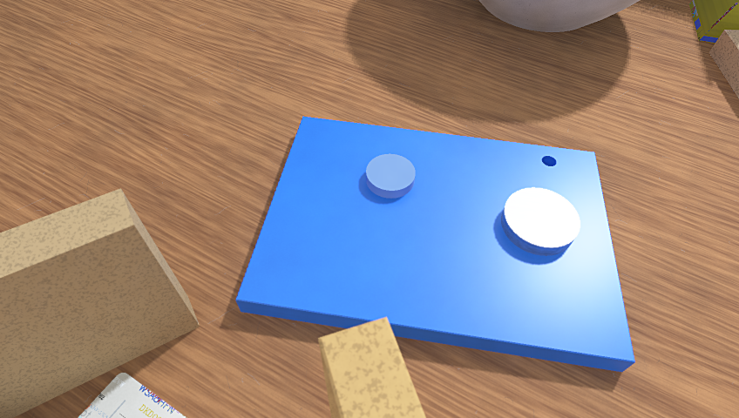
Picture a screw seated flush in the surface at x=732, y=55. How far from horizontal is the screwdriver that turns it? 0 deg
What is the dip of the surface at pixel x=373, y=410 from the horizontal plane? 0 deg
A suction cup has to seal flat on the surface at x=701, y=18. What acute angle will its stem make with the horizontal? 16 deg
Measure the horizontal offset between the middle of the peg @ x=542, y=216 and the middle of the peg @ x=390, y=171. 9 cm
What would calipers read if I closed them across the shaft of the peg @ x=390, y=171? 3 cm
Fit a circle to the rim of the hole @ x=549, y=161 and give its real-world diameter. 1 cm
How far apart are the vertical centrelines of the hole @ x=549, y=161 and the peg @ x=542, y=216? 5 cm
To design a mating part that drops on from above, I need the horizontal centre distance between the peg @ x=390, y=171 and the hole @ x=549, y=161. 10 cm
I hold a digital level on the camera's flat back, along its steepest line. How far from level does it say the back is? 38 deg
